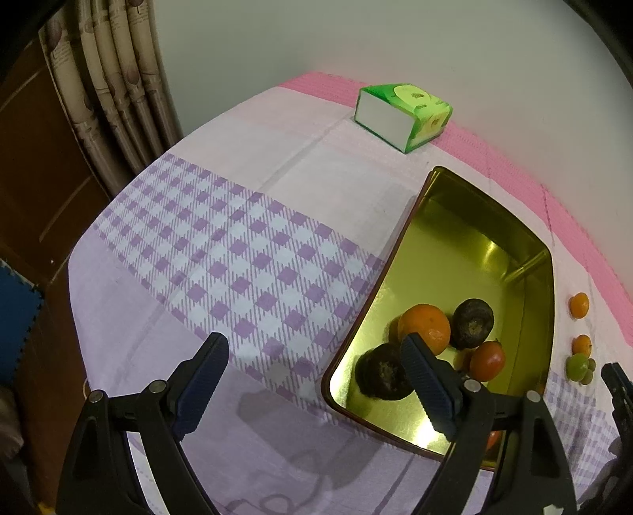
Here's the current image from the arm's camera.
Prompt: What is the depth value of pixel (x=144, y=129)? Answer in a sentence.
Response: Seen from the camera, pixel (x=144, y=129) lies at a depth of 68.0 cm.

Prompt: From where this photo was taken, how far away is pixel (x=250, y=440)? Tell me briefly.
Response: The camera sees pixel (x=250, y=440) at a depth of 13.5 cm.

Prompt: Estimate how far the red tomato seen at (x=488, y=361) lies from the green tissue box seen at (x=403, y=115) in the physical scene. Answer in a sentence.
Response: The direct distance between the green tissue box seen at (x=403, y=115) and the red tomato seen at (x=488, y=361) works out to 28.3 cm.

